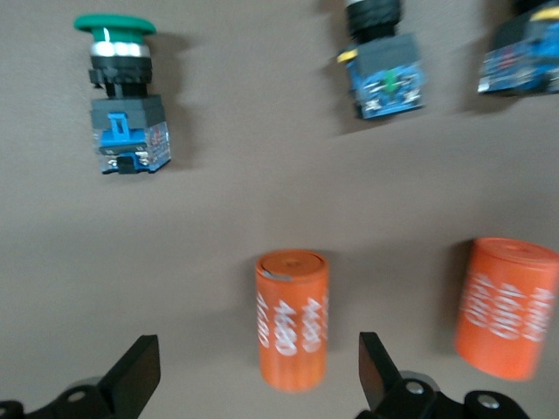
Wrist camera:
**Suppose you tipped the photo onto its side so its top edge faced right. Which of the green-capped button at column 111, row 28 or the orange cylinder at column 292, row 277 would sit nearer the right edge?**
the green-capped button

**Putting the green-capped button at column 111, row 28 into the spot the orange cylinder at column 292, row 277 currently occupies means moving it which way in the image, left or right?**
right

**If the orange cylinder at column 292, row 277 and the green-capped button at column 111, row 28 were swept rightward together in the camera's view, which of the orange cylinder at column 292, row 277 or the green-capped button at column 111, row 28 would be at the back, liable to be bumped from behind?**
the green-capped button

